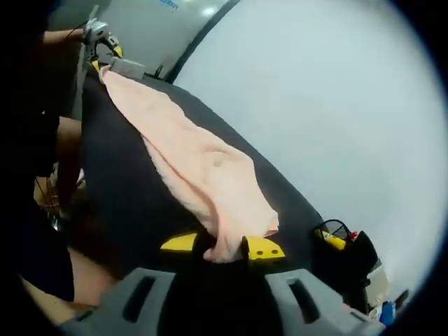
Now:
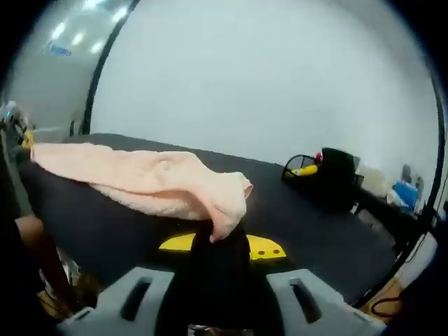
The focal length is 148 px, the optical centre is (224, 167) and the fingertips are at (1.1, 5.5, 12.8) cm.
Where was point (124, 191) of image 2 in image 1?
[167, 162]
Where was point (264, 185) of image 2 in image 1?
[292, 226]
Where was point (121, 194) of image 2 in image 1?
[162, 163]
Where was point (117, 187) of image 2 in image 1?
[162, 154]
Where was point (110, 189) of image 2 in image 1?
[156, 152]
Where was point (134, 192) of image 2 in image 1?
[175, 169]
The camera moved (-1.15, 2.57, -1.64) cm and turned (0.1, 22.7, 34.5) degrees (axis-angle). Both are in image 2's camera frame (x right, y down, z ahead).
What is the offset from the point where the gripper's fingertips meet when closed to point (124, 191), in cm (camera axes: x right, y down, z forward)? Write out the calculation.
In image 1: (167, 162)
Lens distortion: too large to triangulate
Estimated depth ≈ 16.5 cm
Right of the camera ≈ -13.4 cm
Down from the camera ≈ 3.2 cm
From the fingertips = (right, down, depth) - fingertips = (-13.4, 3.2, 16.5) - (1.1, 5.5, 12.8) = (-14.5, -2.3, 3.7) cm
If I closed now, would that point be between the fingertips? no
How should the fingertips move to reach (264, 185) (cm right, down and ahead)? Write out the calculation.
In image 1: (292, 226)
Lens distortion: too large to triangulate
Estimated depth ≈ 35.4 cm
Right of the camera ≈ 9.9 cm
Down from the camera ≈ 4.3 cm
From the fingertips = (right, down, depth) - fingertips = (9.9, 4.3, 35.4) - (1.1, 5.5, 12.8) = (8.8, -1.2, 22.6) cm
If I closed now, would that point be between the fingertips? no
